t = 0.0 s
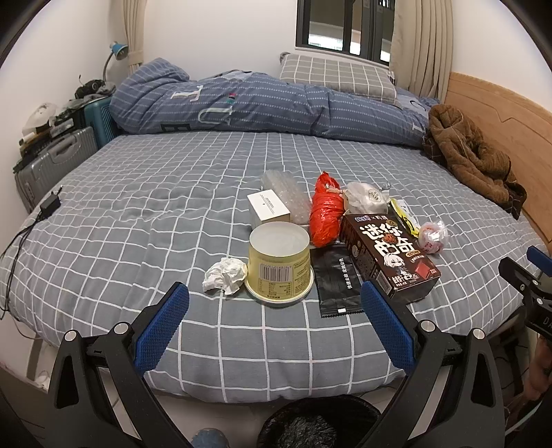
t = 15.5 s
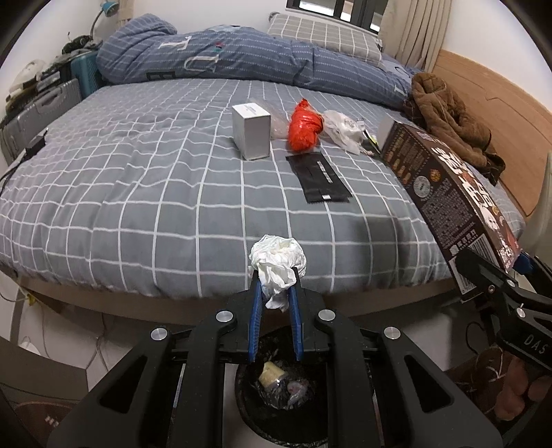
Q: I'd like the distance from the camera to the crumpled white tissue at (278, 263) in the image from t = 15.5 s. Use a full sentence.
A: The distance between the lens and the crumpled white tissue at (278, 263) in the image from t = 15.5 s is 0.112 metres.
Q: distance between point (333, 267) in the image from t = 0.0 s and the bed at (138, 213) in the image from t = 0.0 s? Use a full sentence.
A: The 3D distance between point (333, 267) in the image from t = 0.0 s and the bed at (138, 213) in the image from t = 0.0 s comes to 0.362 metres.
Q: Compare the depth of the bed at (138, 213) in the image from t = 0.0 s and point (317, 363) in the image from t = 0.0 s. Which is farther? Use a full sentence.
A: Of the bed at (138, 213) in the image from t = 0.0 s and point (317, 363) in the image from t = 0.0 s, the camera is farther from the bed at (138, 213) in the image from t = 0.0 s.
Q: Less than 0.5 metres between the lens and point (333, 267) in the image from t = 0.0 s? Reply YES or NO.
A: YES
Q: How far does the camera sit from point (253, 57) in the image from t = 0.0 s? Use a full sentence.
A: Point (253, 57) in the image from t = 0.0 s sits 0.961 metres from the camera.
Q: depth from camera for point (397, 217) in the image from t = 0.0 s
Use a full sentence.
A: The depth of point (397, 217) in the image from t = 0.0 s is 0.359 metres.
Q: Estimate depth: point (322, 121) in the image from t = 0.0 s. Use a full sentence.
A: Point (322, 121) in the image from t = 0.0 s is at a depth of 0.778 metres.
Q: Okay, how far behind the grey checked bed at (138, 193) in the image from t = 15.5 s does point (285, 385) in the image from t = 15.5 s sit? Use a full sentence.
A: The depth offset of point (285, 385) in the image from t = 15.5 s relative to the grey checked bed at (138, 193) in the image from t = 15.5 s is 0.280 metres.
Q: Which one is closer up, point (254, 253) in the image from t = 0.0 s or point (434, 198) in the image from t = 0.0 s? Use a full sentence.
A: In the comparison between point (254, 253) in the image from t = 0.0 s and point (434, 198) in the image from t = 0.0 s, the closer to the camera is point (254, 253) in the image from t = 0.0 s.
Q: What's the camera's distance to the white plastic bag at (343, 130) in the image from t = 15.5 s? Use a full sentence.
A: The white plastic bag at (343, 130) in the image from t = 15.5 s sits 0.379 metres from the camera.
